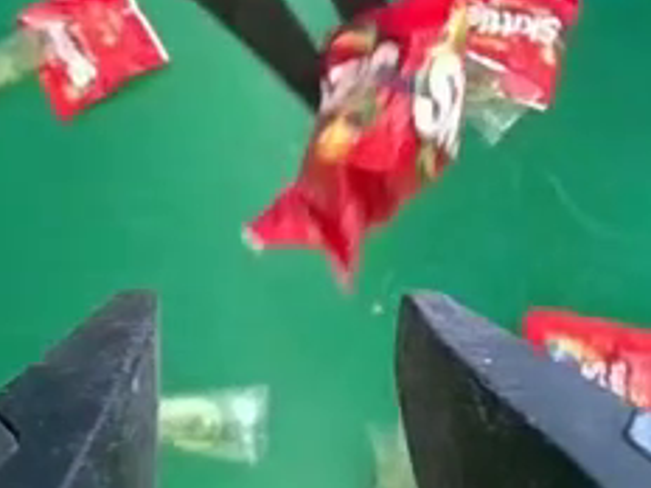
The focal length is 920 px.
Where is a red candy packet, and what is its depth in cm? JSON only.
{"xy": [102, 49], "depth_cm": 54.6}
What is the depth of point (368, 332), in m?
0.44
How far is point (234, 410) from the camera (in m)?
0.44
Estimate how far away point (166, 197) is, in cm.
50.2
